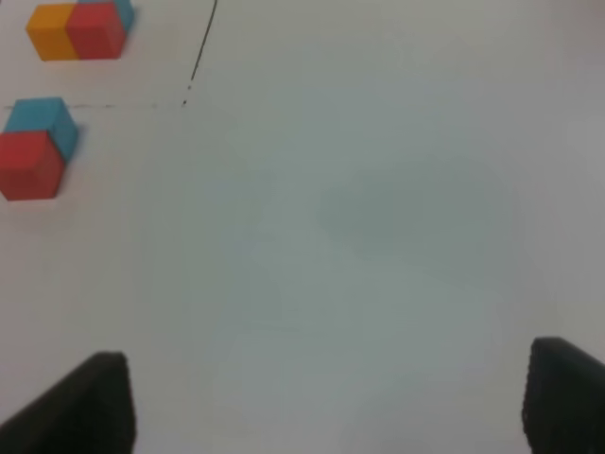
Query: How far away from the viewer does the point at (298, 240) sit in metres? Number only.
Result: 0.418
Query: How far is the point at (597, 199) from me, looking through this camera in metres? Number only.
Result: 0.423
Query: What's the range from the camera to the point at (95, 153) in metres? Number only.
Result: 0.490
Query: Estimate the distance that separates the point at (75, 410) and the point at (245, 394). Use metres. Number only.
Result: 0.262
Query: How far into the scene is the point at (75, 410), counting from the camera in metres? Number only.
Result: 0.096
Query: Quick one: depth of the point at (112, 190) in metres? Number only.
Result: 0.462
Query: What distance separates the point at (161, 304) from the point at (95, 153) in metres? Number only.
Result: 0.171
